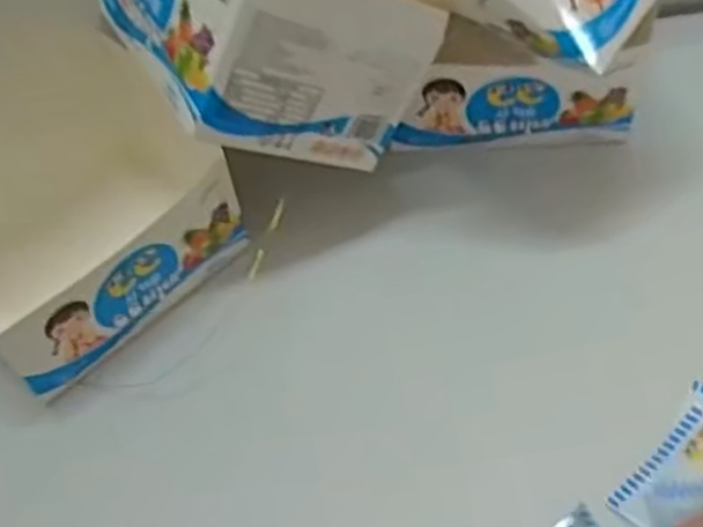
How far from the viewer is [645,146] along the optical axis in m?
0.552

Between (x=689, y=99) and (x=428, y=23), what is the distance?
7.97 inches

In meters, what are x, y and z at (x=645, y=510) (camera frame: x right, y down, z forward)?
(0.131, 0.109, 0.389)

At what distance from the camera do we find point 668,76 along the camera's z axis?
0.555m

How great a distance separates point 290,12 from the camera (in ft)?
1.309

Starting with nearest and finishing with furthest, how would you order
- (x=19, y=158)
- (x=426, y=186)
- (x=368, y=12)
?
(x=368, y=12) < (x=19, y=158) < (x=426, y=186)

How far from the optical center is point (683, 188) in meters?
0.551

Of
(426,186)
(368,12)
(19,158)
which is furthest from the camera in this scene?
(426,186)

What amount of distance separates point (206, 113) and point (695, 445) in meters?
0.263

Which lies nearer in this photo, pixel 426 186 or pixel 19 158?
pixel 19 158

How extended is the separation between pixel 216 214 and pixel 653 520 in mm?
256

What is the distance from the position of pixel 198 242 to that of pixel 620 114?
9.47 inches

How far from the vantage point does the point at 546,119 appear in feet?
1.698

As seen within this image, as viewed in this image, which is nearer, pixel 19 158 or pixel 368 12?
pixel 368 12

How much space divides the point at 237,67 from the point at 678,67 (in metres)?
0.290

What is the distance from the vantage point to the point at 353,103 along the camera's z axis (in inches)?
17.33

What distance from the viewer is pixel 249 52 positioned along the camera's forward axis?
1.319 feet

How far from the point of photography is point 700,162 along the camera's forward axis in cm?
54.8

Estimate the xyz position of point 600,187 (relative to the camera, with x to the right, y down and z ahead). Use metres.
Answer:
(0.151, -0.044, 0.554)

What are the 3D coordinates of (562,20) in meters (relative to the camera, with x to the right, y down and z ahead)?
(0.090, -0.102, 0.399)

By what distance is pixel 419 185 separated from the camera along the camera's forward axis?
539mm

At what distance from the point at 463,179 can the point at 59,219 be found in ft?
0.745
